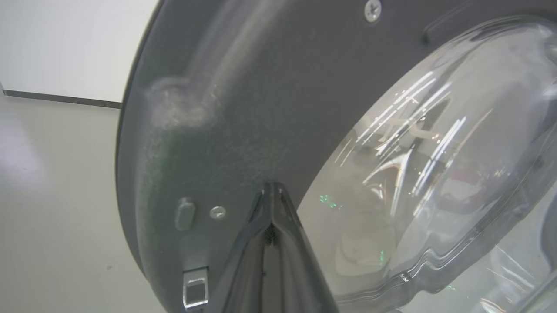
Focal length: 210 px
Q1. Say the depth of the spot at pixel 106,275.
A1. 18.2in

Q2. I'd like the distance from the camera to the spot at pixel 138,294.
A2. 18.2in

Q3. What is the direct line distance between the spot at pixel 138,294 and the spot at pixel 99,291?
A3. 3.3in

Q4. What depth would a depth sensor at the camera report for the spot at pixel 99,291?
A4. 17.6in

